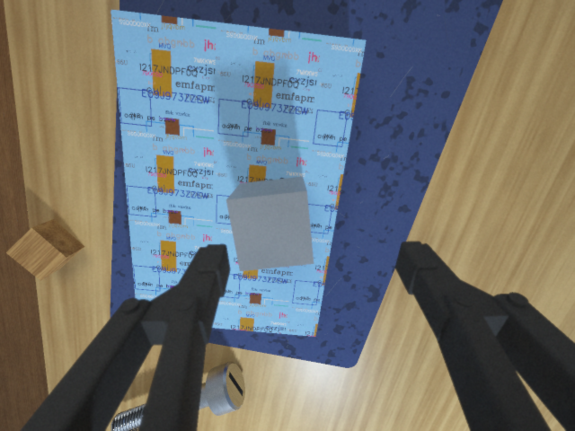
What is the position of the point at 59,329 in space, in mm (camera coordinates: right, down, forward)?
(-207, 103, 247)

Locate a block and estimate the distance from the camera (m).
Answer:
(45,249), 0.200 m

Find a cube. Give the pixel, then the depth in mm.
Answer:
(270, 224), 135 mm

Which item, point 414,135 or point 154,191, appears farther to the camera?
point 414,135

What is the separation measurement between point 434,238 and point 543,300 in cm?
12.0

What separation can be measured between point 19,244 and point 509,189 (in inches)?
14.46

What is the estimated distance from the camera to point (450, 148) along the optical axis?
0.196m

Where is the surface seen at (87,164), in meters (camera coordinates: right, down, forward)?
(-0.147, -0.037, 0.200)

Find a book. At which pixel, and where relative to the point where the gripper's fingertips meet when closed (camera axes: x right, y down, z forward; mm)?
(224, 137), offset (-47, -62, 57)

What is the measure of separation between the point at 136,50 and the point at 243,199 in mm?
102

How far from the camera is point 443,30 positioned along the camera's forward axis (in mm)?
172

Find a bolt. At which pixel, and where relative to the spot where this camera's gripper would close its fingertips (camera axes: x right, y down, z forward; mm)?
(216, 393), offset (-69, 133, 122)

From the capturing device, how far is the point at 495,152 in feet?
0.644

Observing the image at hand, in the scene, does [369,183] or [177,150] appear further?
[369,183]

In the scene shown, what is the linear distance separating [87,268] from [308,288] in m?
0.186

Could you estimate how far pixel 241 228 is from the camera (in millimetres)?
136

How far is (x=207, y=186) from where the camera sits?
0.556 feet

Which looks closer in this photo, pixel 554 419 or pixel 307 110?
pixel 307 110

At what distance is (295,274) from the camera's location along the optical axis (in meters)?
0.189

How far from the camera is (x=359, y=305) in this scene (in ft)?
0.780

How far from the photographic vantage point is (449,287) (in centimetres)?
8.2
